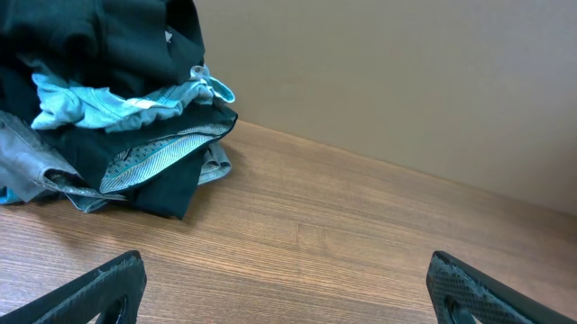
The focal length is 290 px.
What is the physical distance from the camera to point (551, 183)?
0.712 metres

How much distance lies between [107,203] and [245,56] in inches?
13.98

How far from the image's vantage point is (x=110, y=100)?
25.6 centimetres

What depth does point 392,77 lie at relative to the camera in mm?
570

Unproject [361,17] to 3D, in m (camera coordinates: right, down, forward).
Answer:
(0.128, -0.256, 0.512)

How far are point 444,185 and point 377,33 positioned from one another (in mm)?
374

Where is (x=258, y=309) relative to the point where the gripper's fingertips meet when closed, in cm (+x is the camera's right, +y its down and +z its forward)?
(-2.7, 10.1, 17.2)

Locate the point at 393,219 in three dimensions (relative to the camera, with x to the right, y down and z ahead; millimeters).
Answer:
(169, 92, 474)

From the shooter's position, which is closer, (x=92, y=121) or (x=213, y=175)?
(x=92, y=121)

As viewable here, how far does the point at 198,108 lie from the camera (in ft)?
1.149

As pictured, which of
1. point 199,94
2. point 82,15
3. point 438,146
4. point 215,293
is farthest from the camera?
point 438,146

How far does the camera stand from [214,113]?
14.57 inches

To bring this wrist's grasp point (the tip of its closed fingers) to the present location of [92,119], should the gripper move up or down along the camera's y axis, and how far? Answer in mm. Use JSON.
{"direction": "up", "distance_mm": 72}

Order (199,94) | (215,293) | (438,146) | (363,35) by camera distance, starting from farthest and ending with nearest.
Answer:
(438,146) > (363,35) > (199,94) > (215,293)

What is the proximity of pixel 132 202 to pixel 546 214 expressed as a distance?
0.919m

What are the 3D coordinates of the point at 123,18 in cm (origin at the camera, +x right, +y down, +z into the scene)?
(-15.5, -13.6, 27.2)

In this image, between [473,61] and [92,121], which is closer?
[92,121]

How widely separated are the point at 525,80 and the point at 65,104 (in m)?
0.748

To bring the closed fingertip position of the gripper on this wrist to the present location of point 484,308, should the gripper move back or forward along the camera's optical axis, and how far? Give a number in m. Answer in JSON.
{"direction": "back", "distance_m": 0.026}

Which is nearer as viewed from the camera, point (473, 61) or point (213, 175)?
point (213, 175)

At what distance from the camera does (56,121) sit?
9.70 inches

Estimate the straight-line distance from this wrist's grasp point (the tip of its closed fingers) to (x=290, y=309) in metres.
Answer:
0.211

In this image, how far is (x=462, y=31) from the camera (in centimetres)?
52.8

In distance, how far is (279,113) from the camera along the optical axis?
0.606m

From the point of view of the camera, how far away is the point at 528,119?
62.1 cm

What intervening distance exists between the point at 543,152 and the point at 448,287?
2.611ft

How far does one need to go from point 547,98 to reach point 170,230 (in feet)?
2.453
